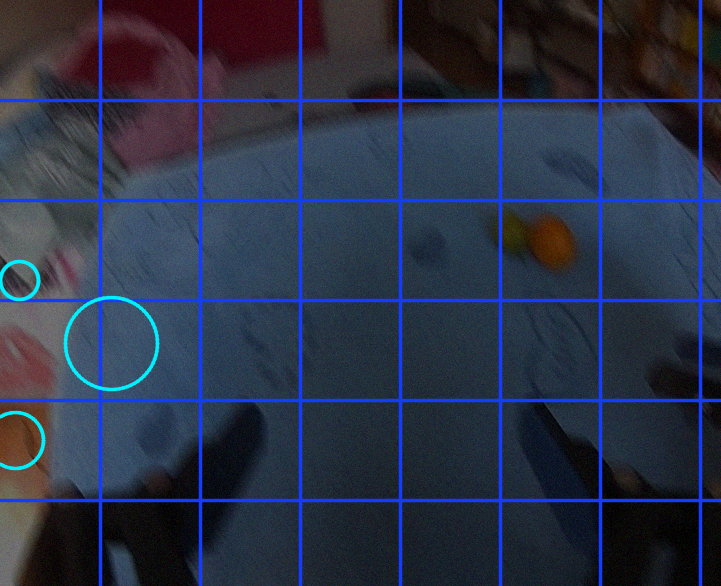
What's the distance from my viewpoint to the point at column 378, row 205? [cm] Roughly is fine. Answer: 31
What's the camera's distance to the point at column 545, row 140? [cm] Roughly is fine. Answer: 38
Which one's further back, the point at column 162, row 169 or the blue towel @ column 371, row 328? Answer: point at column 162, row 169
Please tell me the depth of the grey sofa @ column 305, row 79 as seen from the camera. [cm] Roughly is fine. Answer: 150
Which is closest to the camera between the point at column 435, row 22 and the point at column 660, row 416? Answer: point at column 660, row 416
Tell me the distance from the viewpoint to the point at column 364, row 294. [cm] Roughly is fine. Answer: 25
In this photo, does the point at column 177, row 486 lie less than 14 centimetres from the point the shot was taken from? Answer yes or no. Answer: yes
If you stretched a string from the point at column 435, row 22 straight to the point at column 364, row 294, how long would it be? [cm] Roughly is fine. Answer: 529
